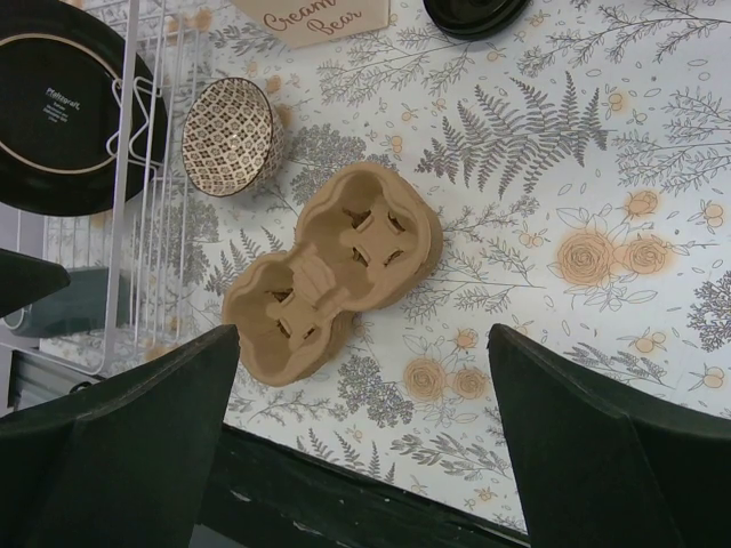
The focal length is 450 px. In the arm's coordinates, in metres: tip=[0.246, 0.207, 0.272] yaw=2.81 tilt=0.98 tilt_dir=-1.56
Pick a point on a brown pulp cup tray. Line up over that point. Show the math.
Brown pulp cup tray: at (369, 239)
Spot straight below the gripper: (503, 308)
Gap right in the picture ~ -0.107 m
Gap up in the picture ~ 0.060 m
Picture right, in the arm's axes = (cos(yaw), sin(yaw)) = (cos(2.81), sin(2.81)) = (-0.946, 0.326)
Picture up, in the arm's axes = (-sin(yaw), cos(yaw)) = (-0.326, -0.946)
Move = gap right * picture right + gap up * picture up = -0.107 * (-0.946, 0.326) + 0.060 * (-0.326, -0.946) = (0.082, -0.092) m
Target = tip + move = (0.246, 0.207) + (0.082, -0.092) = (0.328, 0.115) m
Distance to move = sqrt(0.082**2 + (-0.092)**2) = 0.123 m
Lined up to begin with (within 0.02 m)? 0.123 >= 0.02, so no
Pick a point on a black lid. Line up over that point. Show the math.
Black lid: at (468, 19)
Spot straight below the gripper: (503, 308)
Gap right in the picture ~ -0.022 m
Gap up in the picture ~ 0.244 m
Picture right, in the arm's axes = (cos(yaw), sin(yaw)) = (cos(2.81), sin(2.81)) = (-0.946, 0.326)
Picture up, in the arm's axes = (-sin(yaw), cos(yaw)) = (-0.326, -0.946)
Move = gap right * picture right + gap up * picture up = -0.022 * (-0.946, 0.326) + 0.244 * (-0.326, -0.946) = (-0.059, -0.238) m
Target = tip + move = (0.246, 0.207) + (-0.059, -0.238) = (0.187, -0.031) m
Distance to move = sqrt((-0.059)**2 + (-0.238)**2) = 0.245 m
Lined up to begin with (within 0.02 m)? 0.245 >= 0.02, so no
